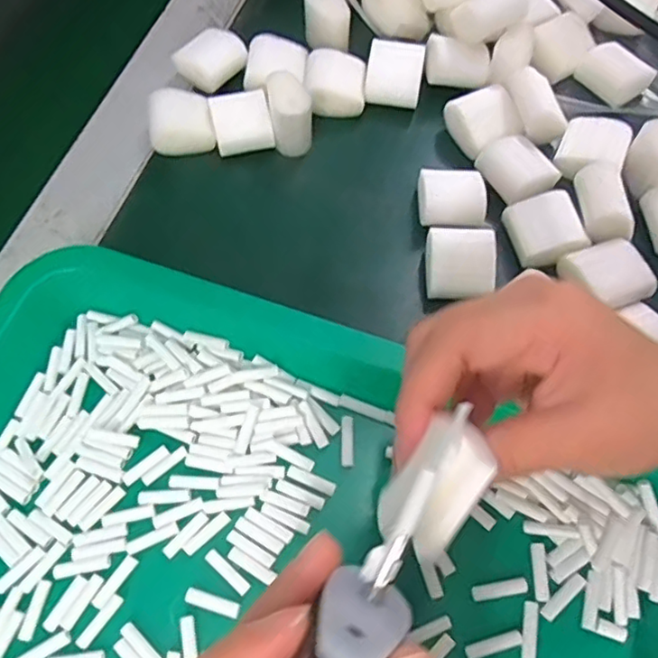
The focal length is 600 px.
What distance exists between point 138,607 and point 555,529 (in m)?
0.176

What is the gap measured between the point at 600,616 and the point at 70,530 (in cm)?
22.4

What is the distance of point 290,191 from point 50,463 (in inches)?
7.64

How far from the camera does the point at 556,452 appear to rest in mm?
190

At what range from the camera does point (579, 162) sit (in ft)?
1.103

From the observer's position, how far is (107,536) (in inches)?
10.22

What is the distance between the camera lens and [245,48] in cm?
37.0

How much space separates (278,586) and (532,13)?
34.4cm

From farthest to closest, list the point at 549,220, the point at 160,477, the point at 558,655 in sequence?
the point at 549,220
the point at 160,477
the point at 558,655

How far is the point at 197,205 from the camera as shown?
350mm

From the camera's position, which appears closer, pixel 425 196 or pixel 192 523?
pixel 192 523

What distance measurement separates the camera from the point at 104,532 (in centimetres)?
26.0

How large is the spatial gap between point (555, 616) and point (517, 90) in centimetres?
27.8

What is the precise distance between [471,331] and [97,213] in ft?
0.796

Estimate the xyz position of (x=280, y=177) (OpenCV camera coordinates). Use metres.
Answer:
(-0.029, -0.090, 0.358)

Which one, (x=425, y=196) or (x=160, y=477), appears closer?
(x=160, y=477)

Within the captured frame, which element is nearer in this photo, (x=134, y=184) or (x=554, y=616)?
(x=554, y=616)

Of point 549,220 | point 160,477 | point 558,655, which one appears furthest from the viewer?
point 549,220

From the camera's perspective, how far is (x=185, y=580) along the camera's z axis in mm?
252

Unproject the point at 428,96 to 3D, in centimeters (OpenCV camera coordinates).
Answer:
(6.1, -14.3, 37.1)

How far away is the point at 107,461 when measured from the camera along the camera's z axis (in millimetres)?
273

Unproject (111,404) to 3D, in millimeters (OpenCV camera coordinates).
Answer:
(-102, 35, 283)

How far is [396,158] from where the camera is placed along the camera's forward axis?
358mm
